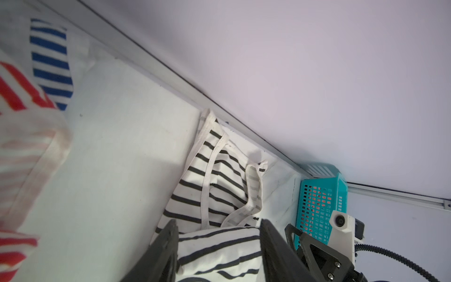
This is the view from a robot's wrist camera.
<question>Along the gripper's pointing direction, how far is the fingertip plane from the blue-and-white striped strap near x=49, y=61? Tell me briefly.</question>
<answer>The blue-and-white striped strap near x=49, y=61: 2.3 inches.</answer>
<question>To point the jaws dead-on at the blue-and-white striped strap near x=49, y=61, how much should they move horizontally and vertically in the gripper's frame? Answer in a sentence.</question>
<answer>Move the gripper 4.7 inches left and 3.3 inches up.</answer>
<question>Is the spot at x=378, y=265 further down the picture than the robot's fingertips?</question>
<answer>Yes.</answer>
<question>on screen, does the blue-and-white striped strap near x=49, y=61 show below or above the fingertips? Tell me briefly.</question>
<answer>In the picture, the blue-and-white striped strap near x=49, y=61 is above the fingertips.</answer>
